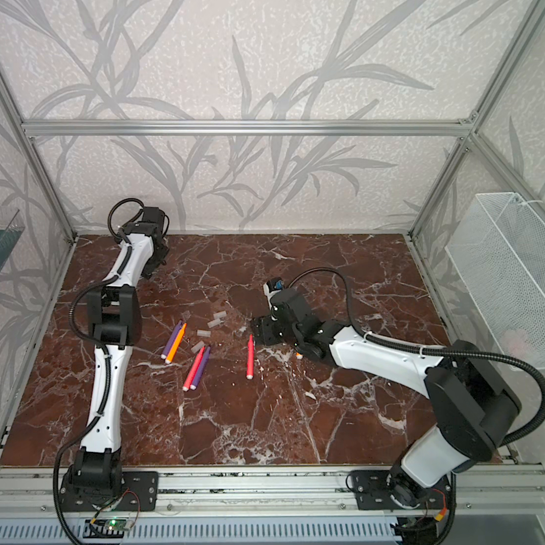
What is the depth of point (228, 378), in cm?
91.3
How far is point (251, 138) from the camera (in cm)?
102.2
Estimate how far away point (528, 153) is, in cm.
82.4
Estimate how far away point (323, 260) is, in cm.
117.3
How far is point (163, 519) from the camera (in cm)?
72.9
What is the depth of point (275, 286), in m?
0.812
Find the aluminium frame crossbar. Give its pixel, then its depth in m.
(451, 129), 0.969 m
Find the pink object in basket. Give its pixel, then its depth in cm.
(519, 348), 73.6 cm
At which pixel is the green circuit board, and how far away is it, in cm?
(120, 524), 71.1 cm
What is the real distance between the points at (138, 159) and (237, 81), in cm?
36.0
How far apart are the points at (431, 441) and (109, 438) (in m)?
0.547
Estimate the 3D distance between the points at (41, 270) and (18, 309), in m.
0.164
